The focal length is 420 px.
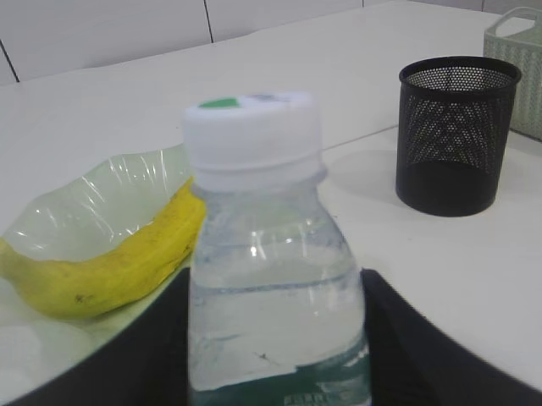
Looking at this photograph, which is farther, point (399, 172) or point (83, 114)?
point (83, 114)

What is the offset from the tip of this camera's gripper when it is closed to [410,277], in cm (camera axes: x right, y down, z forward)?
(9.2, 2.5, 16.5)

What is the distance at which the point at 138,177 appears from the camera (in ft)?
1.174

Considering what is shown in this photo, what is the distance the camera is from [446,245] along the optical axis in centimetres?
30.6

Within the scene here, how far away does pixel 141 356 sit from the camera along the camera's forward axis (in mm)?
76

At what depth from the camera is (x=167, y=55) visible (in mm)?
879

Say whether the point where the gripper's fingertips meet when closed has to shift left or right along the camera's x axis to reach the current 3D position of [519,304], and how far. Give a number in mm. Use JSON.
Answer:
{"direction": "right", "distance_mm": 148}

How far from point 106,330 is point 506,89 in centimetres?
30.6

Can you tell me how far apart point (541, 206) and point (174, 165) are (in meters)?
0.301

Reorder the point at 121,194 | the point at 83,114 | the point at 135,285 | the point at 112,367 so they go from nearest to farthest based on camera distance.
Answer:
the point at 112,367, the point at 135,285, the point at 121,194, the point at 83,114

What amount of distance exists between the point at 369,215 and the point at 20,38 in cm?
77.8

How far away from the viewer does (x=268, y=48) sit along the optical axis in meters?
0.830

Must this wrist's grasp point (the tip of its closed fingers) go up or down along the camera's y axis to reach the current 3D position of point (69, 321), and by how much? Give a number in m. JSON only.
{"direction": "down", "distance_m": 0.045}

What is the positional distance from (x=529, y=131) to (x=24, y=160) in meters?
0.573

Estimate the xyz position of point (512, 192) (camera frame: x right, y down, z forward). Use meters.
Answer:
(0.201, 0.003, 0.351)

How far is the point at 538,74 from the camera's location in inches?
14.95

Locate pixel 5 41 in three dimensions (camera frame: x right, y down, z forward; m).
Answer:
(-0.500, -0.279, 0.788)

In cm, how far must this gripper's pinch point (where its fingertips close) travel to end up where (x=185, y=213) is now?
20.1

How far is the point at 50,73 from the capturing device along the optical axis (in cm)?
84.5

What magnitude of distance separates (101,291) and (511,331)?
0.800 feet

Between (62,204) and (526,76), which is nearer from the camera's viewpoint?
(62,204)

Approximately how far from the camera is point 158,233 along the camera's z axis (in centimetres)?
29.9

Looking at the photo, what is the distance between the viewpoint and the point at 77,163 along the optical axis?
49.7cm

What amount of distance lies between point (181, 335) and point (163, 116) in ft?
1.766

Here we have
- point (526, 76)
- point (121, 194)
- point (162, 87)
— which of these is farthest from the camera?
point (162, 87)

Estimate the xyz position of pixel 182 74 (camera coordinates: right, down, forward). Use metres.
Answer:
(-0.162, -0.209, 0.757)
